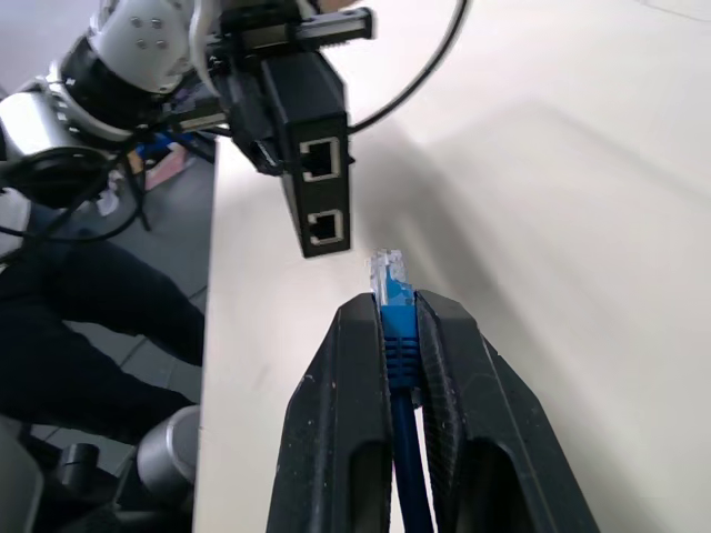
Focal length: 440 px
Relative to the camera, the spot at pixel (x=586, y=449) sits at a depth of 6.4 inches.
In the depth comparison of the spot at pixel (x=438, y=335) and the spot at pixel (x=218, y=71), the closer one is the spot at pixel (x=438, y=335).
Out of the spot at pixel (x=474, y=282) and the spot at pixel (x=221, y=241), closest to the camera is the spot at pixel (x=474, y=282).
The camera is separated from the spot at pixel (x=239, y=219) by 14.0 inches.
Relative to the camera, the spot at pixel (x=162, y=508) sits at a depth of 15.2 inches.
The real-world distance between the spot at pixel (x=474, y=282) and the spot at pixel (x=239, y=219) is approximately 8.1 inches.
